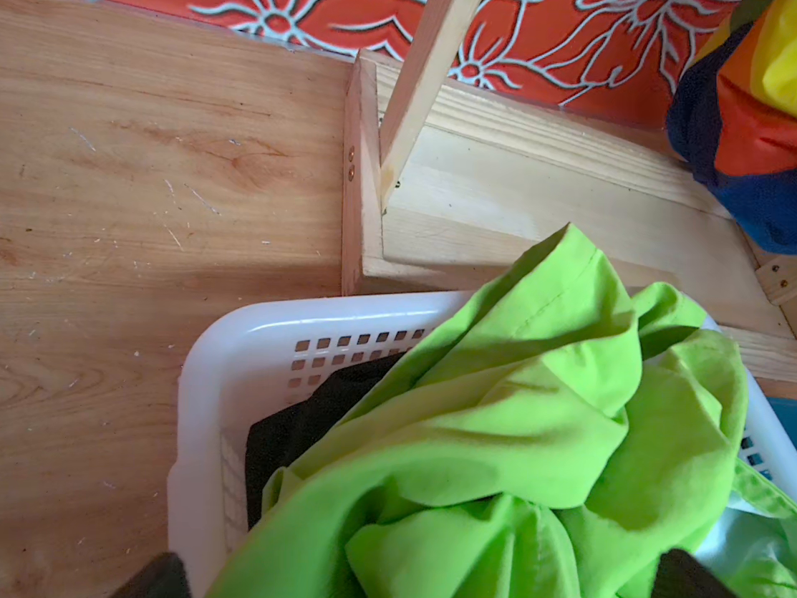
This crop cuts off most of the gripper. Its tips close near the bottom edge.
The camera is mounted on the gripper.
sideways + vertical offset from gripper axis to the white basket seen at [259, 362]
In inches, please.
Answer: 2.8 left; 1.4 down
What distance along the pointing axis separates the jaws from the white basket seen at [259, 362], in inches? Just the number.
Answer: 4.8
